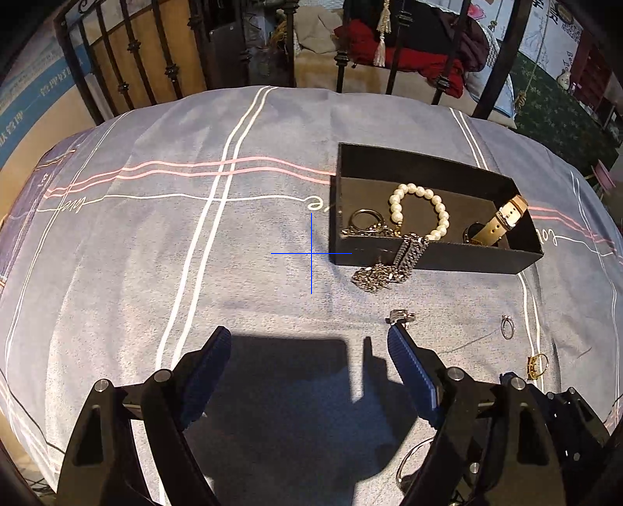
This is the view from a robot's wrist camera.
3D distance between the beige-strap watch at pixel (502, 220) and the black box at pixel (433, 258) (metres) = 0.073
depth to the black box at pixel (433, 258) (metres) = 0.159
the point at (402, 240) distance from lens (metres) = 0.141
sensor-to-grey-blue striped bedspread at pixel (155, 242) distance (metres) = 0.173
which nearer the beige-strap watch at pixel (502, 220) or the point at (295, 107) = beige-strap watch at pixel (502, 220)
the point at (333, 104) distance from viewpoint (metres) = 0.258
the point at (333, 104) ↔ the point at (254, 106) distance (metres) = 0.103
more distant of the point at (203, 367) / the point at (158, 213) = point at (158, 213)
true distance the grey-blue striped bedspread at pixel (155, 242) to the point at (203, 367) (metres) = 0.142
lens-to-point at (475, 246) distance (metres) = 0.140
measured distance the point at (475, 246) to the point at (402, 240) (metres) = 0.059
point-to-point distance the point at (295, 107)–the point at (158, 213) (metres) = 0.204
